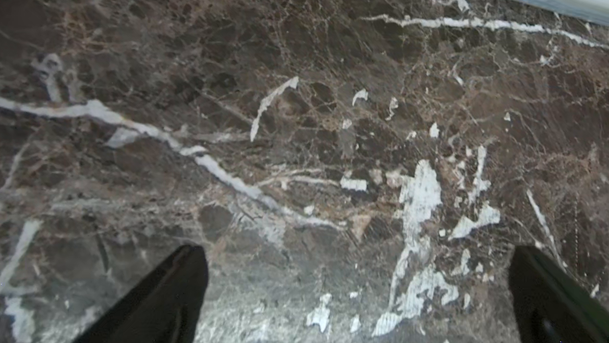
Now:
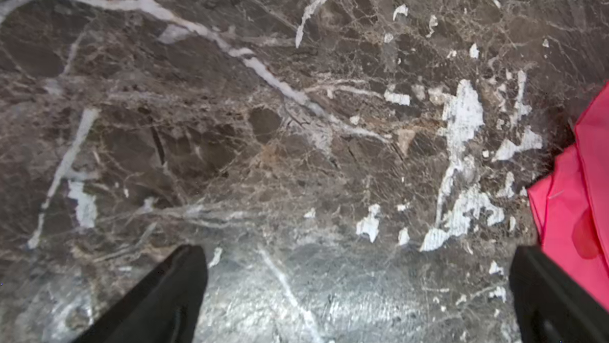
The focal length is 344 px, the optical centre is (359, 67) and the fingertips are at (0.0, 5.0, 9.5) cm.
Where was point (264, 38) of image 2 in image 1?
[217, 134]
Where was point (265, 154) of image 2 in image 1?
[214, 252]
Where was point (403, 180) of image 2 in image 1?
[356, 266]
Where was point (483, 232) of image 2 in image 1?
[436, 312]
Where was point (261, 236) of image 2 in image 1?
[207, 336]
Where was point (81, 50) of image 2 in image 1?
[24, 161]
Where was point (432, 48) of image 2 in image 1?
[391, 130]
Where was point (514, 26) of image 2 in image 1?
[476, 102]
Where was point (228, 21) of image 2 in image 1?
[181, 120]
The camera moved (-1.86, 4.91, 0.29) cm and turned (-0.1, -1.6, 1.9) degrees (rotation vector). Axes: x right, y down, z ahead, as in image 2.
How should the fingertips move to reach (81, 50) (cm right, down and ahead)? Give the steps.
In image 1: (24, 161)
Lens distortion: small
Corrected for the turn = (24, 161) rotated by (0.1, 1.6, -1.9) degrees = (46, 169)
Disparity in y = 169 − 50 = 119 px
Pixels from centre = 169 − 67 = 102 px
Depth = (focal length × move down − pixels from centre × move ahead) ÷ disparity = (344 × 4.91 − 102 × 0.29) ÷ 119 = (1689.04 − 29.58) ÷ 119 = 1659.46 ÷ 119 = 13.9 cm
Right of the camera = (x − centre x) × depth ÷ focal length = (81 − 359) × 13.9 ÷ 344 = -11.2 cm
Down from the camera = (y − centre y) × depth ÷ focal length = (50 − 67) × 13.9 ÷ 344 = -0.7 cm
Offset = (right, down, depth) − fingertips = (-11.2, -0.7, 13.9) − (0.0, 5.0, 9.5) = (-11.2, -5.7, 4.4) cm
Is that point where the fingertips would close? no
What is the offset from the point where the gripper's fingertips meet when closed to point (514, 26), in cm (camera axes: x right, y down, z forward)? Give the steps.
In image 1: (476, 102)
Lens distortion: small, but non-square pixels can throw off triangulation
Depth by eye ≈ 25.4 cm
Right of the camera ≈ 11.5 cm
Down from the camera ≈ -2.8 cm
Offset = (right, down, depth) − fingertips = (11.5, -2.8, 25.4) − (0.0, 5.0, 9.5) = (11.5, -7.8, 15.9) cm
Is that point where the fingertips would close? no
